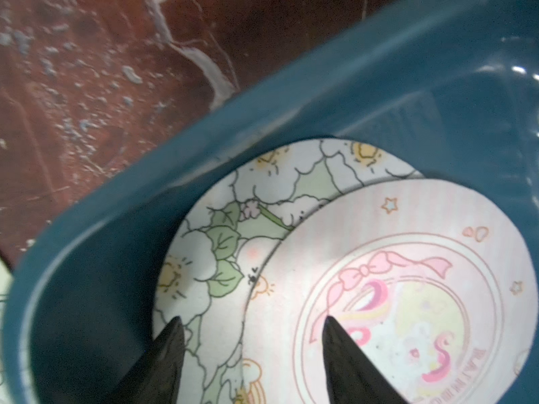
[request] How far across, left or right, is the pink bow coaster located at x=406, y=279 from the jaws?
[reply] I'd say 8.4cm right.
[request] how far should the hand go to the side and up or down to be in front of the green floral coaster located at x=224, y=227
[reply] The offset is 1.4cm left and 2.4cm up.
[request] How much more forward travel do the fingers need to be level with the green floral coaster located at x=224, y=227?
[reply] 3.5cm from the fingertips.
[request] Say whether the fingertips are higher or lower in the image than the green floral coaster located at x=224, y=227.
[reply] In the image, the fingertips appear lower than the green floral coaster located at x=224, y=227.
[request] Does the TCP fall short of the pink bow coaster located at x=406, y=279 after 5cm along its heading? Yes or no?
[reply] No
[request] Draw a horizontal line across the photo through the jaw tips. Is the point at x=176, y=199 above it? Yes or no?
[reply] Yes.
